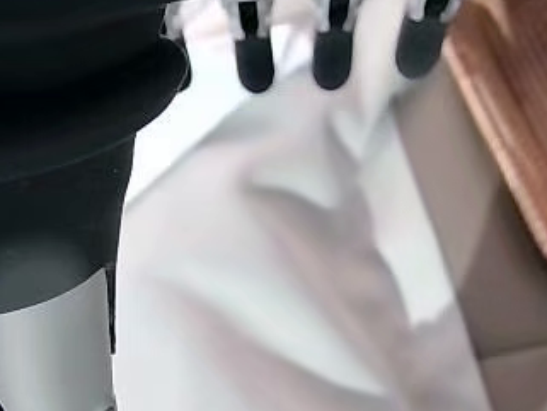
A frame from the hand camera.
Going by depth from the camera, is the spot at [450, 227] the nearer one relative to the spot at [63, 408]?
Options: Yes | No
No
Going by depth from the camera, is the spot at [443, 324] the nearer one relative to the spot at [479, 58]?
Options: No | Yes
Yes
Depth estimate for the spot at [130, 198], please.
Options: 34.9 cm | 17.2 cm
34.9 cm
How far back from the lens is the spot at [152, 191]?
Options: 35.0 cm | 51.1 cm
35.0 cm
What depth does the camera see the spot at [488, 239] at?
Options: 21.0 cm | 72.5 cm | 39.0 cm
39.0 cm
